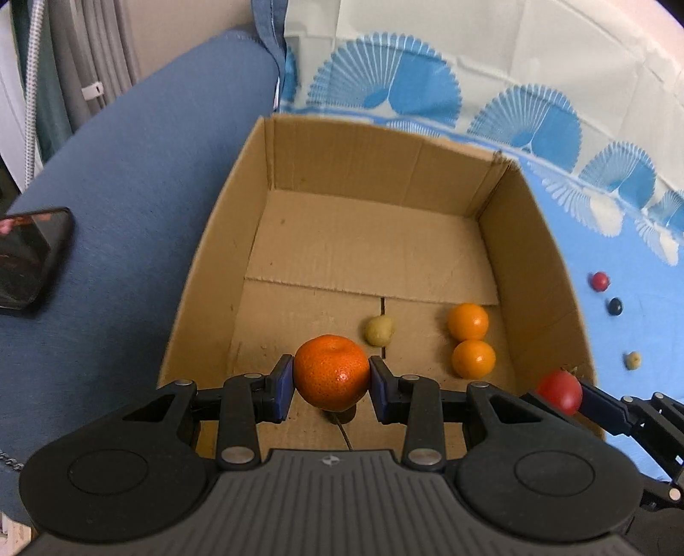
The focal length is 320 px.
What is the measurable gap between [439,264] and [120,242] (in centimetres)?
30.5

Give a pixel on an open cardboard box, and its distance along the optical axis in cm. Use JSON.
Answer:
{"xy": [205, 274], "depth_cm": 19.9}

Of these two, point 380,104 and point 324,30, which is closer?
point 324,30

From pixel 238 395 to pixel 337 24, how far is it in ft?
1.808

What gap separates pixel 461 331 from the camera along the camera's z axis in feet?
0.882

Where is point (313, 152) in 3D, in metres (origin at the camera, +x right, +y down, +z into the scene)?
(-0.023, -0.145, 0.325)

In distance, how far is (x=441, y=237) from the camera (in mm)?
358

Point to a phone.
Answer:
(30,259)

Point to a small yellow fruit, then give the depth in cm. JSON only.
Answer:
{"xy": [379, 330], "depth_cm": 27.1}

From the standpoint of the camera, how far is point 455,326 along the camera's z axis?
0.274m

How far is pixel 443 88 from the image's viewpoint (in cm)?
45.5

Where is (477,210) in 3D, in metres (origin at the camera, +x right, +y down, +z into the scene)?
(0.182, -0.096, 0.367)

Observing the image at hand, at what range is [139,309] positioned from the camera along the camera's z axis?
195 mm

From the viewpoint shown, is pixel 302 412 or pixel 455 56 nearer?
pixel 302 412

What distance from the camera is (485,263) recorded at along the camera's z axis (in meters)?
0.341

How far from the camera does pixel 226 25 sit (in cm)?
54.5

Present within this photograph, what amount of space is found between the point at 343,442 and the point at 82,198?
279 millimetres

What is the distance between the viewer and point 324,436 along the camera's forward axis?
0.762 feet

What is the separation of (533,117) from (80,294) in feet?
2.312

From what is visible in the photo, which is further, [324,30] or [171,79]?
[324,30]

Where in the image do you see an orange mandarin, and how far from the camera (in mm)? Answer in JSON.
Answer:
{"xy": [330, 372], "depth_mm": 126}
